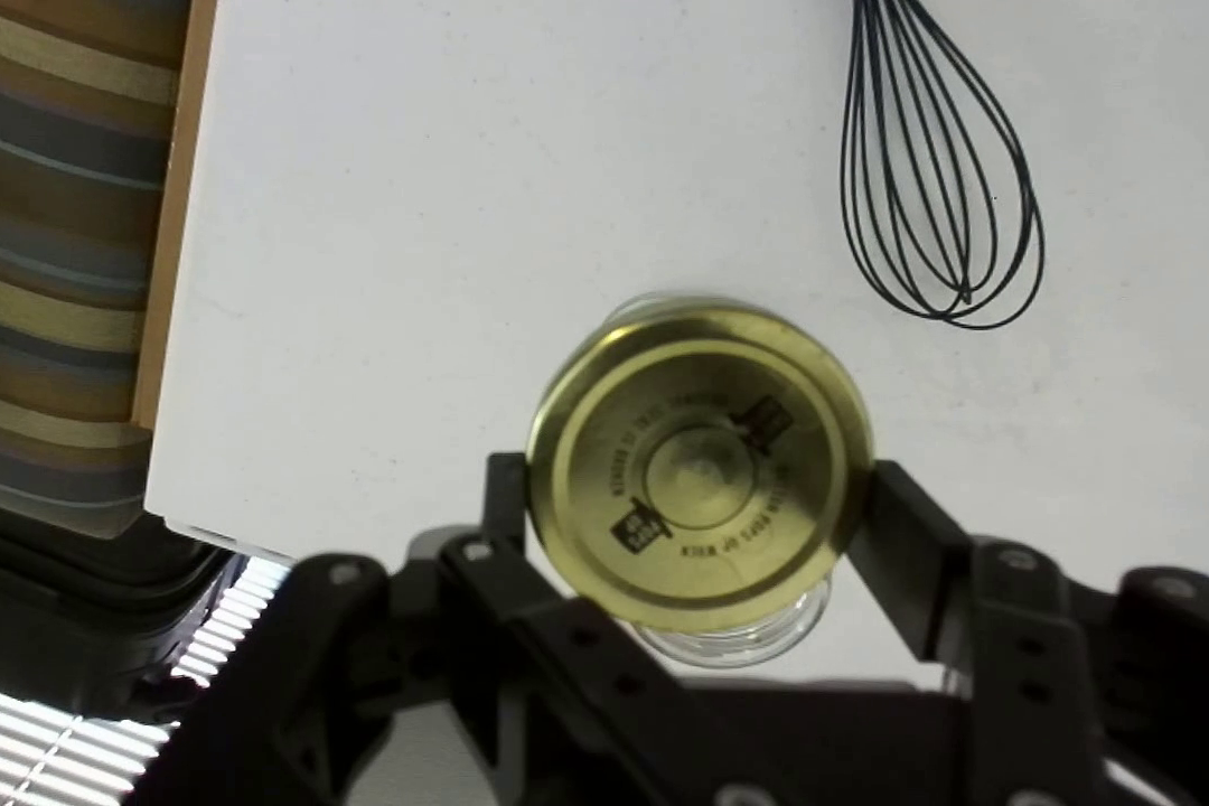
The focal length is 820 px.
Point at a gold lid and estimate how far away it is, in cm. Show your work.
Location: (700, 440)
Endpoints: (534, 422), (860, 509)
Size in the image = √((860 - 534)² + (509 - 422)²) = 337 px
True size ≈ 6.3 cm
Depth = focal length × true size / size in the image = 820 × 6.3 / 337 = 15.3 cm
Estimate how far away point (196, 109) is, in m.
0.368
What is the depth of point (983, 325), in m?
0.367
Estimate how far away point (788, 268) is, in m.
0.364
